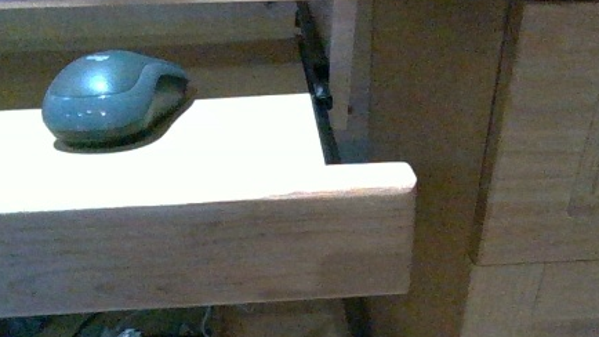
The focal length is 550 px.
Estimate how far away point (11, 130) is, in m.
0.290
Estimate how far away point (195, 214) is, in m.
0.204
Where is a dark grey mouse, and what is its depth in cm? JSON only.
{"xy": [108, 97], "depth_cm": 26.2}
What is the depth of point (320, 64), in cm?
35.5
